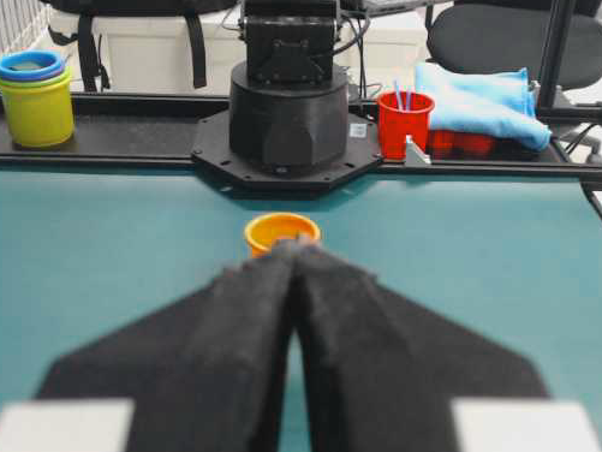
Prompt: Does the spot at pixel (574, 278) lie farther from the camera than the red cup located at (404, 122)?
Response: no

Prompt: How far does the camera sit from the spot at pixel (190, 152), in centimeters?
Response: ~88.1 cm

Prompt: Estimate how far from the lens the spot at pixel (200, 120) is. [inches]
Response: ~35.1 in

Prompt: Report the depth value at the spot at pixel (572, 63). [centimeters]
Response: ~200.0 cm

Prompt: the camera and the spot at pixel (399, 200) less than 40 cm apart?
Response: no

